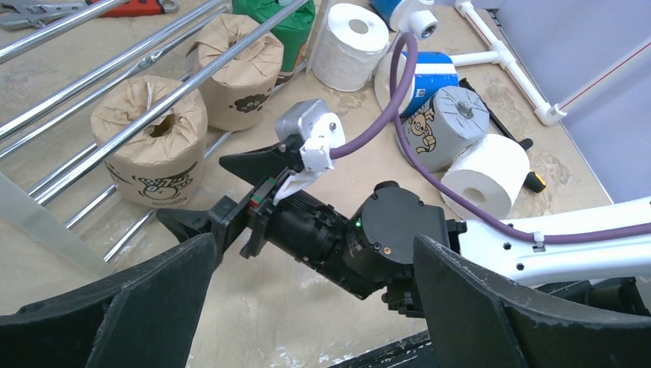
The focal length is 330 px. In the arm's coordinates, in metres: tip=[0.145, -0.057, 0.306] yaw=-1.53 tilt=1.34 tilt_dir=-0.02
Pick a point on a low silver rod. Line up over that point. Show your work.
Low silver rod: at (23, 120)
Where the gripper would land: (253, 318)
Offset right in the picture ≈ -0.198 m
Offset up in the picture ≈ 0.108 m
Picture right, in the arm's axes = (cos(yaw), sin(yaw)) = (cos(-1.53), sin(-1.53)) = (0.041, -0.999)
Picture up, in the arm's axes = (-sin(yaw), cos(yaw)) = (0.999, 0.041)
Move = offset right * picture right + offset up * picture up = -0.198 * (0.041, -0.999) + 0.108 * (0.999, 0.041) = (0.100, 0.202) m
New position = tip + move = (0.145, -0.057) + (0.100, 0.202) = (0.245, 0.145) m
Distance to move = sqrt(0.100^2 + 0.202^2) = 0.225 m
Already lined up (within 0.02 m)? 0.225 >= 0.02, so no
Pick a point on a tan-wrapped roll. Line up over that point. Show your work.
Tan-wrapped roll: at (154, 166)
Where the gripper would land: (253, 318)
Offset right in the picture ≈ -0.117 m
Offset up in the picture ≈ 0.114 m
Picture right, in the arm's axes = (cos(yaw), sin(yaw)) = (cos(-1.53), sin(-1.53)) = (0.041, -0.999)
Picture up, in the arm's axes = (-sin(yaw), cos(yaw)) = (0.999, 0.041)
Move = offset right * picture right + offset up * picture up = -0.117 * (0.041, -0.999) + 0.114 * (0.999, 0.041) = (0.109, 0.122) m
New position = tip + move = (0.145, -0.057) + (0.109, 0.122) = (0.254, 0.065) m
Distance to move = sqrt(0.109^2 + 0.122^2) = 0.164 m
Already lined up (within 0.02 m)? 0.164 >= 0.02, so no
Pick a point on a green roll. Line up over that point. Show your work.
Green roll: at (290, 31)
Where the gripper would land: (253, 318)
Offset right in the picture ≈ -0.003 m
Offset up in the picture ≈ 0.342 m
Picture right, in the arm's axes = (cos(yaw), sin(yaw)) = (cos(-1.53), sin(-1.53)) = (0.041, -0.999)
Picture up, in the arm's axes = (-sin(yaw), cos(yaw)) = (0.999, 0.041)
Move = offset right * picture right + offset up * picture up = -0.003 * (0.041, -0.999) + 0.342 * (0.999, 0.041) = (0.342, 0.017) m
New position = tip + move = (0.145, -0.057) + (0.342, 0.017) = (0.487, -0.040) m
Distance to move = sqrt(0.342^2 + 0.017^2) = 0.342 m
Already lined up (within 0.02 m)? 0.342 >= 0.02, so no
